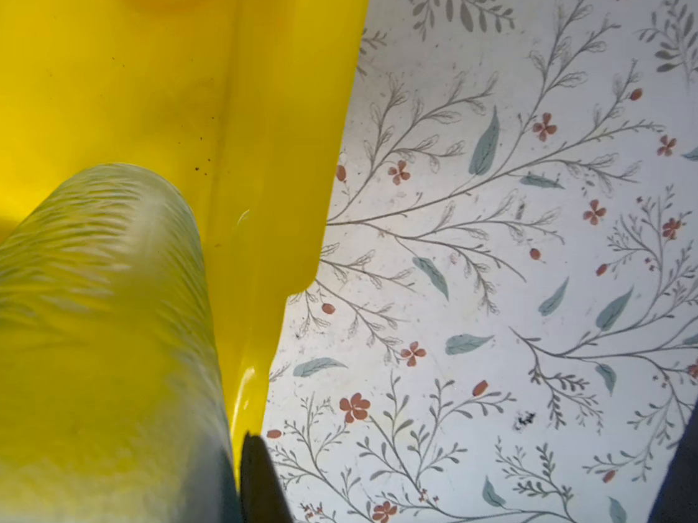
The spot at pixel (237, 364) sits 13 centimeters from the camera.
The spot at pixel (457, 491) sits 32 centimeters from the camera.
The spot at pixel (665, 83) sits 29 centimeters from the camera.
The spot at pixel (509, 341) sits 30 centimeters from the camera.
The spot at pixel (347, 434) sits 27 centimeters from the camera.
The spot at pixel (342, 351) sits 26 centimeters from the camera.
